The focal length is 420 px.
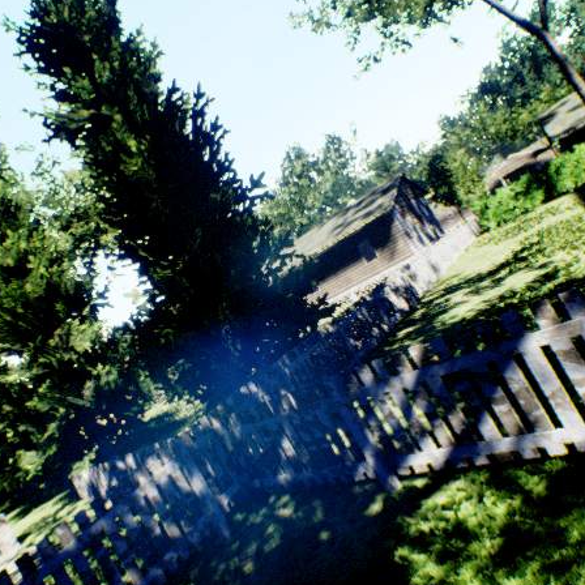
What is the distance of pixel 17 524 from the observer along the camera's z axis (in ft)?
47.2

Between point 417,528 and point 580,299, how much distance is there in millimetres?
2263

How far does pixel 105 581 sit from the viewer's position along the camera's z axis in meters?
5.71

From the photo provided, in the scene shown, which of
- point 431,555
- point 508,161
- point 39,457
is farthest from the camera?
point 508,161

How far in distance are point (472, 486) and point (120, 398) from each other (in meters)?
13.7

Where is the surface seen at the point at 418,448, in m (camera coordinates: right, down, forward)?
(1.49, 1.89, 5.14)

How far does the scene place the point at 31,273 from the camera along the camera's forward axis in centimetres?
1200

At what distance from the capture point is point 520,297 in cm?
900

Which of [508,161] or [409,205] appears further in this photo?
[508,161]

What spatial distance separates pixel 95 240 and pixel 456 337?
117 feet

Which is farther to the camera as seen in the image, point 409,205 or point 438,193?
point 438,193

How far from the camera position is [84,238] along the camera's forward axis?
110 feet

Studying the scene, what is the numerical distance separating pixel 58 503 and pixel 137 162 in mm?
12951

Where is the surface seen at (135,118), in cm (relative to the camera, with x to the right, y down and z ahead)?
(-365, -400, 946)

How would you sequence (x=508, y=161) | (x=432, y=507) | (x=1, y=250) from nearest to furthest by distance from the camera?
(x=432, y=507) → (x=1, y=250) → (x=508, y=161)

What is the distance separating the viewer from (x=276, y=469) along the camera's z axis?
5.59 meters

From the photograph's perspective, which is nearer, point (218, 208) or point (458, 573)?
point (458, 573)

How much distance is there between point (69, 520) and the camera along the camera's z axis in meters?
10.7

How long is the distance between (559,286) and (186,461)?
7482 millimetres

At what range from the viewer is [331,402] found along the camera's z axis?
4680 millimetres

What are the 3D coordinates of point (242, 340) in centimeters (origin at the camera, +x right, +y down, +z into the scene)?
(-108, 101, 868)

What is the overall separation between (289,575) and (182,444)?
2097 mm

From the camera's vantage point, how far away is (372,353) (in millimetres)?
11392
